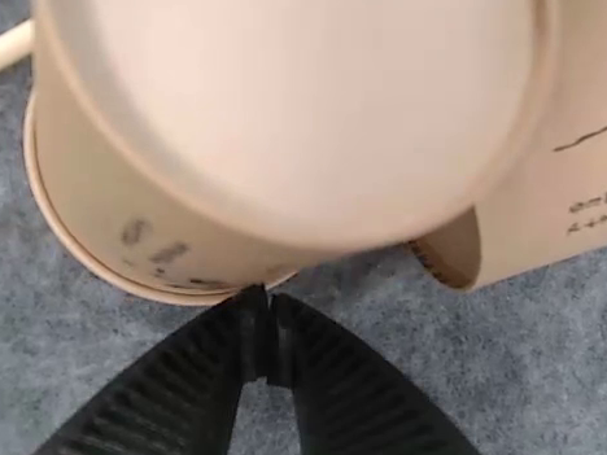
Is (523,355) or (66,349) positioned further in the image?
(523,355)

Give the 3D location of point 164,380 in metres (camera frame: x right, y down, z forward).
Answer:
(-0.023, 0.026, 0.100)

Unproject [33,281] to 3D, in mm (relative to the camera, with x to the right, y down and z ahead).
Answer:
(-58, 12, 127)

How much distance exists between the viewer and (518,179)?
10.4 cm

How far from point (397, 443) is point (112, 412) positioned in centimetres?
4.4

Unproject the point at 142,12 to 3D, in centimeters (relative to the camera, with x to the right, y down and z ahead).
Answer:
(-1.7, -2.2, 6.1)

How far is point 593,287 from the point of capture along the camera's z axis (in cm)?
17.3

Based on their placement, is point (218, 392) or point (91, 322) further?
point (91, 322)

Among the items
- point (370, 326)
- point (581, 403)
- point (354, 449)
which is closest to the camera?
point (354, 449)

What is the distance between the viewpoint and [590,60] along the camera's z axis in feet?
0.34

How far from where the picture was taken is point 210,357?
0.351 ft

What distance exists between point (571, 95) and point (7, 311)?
0.391ft

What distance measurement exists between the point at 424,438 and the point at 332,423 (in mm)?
15

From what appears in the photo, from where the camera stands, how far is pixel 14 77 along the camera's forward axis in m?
0.13

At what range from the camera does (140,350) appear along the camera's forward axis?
13.3cm

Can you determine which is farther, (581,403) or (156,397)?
(581,403)

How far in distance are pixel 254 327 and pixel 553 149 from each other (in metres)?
0.07

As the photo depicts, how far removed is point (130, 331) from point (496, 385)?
0.10 m

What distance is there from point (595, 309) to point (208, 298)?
0.381 ft

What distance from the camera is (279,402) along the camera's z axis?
14.4 centimetres

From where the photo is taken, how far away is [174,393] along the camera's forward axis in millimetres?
97

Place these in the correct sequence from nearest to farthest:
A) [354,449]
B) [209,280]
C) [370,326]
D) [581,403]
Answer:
[354,449], [209,280], [370,326], [581,403]

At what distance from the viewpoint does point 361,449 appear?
3.48 inches
